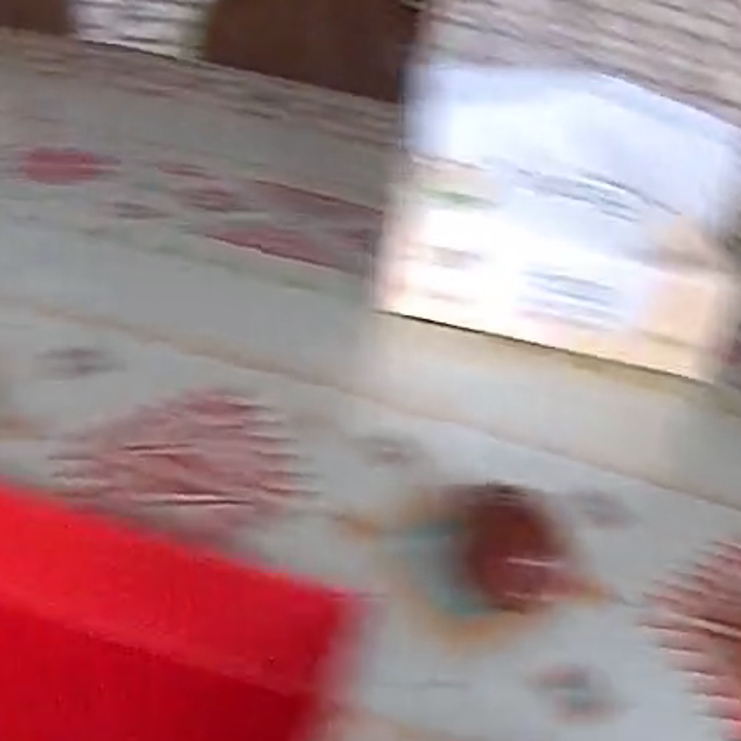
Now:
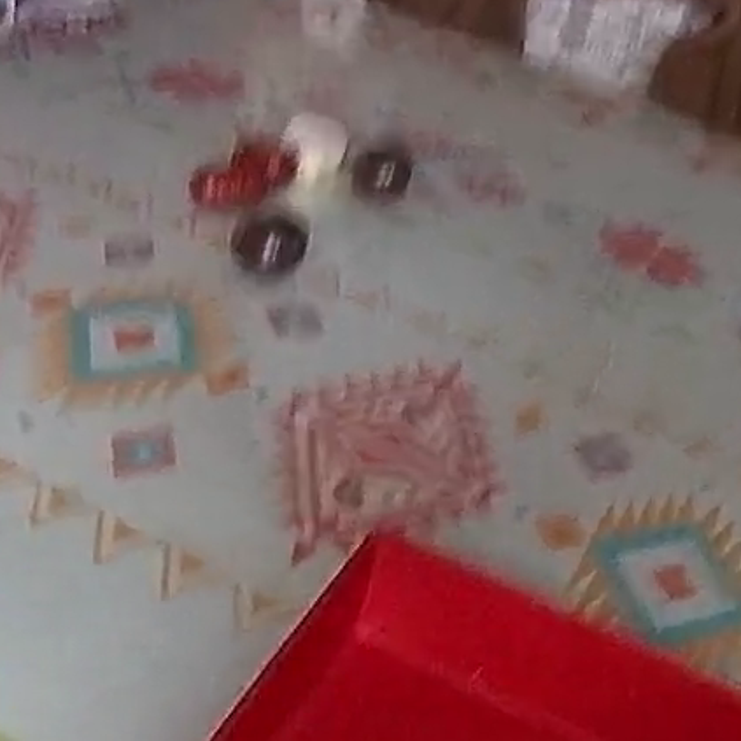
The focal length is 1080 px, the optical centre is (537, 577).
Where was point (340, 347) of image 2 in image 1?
out of view
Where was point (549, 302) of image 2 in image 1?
out of view
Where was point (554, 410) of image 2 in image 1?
out of view
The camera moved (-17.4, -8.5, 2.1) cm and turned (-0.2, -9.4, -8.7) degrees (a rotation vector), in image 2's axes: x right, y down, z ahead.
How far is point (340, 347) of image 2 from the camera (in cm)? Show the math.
In image 1: out of view, so can't triangulate
Depth ~ 35.0 cm
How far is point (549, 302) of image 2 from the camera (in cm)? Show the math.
In image 1: out of view, so can't triangulate
Depth ~ 41.3 cm
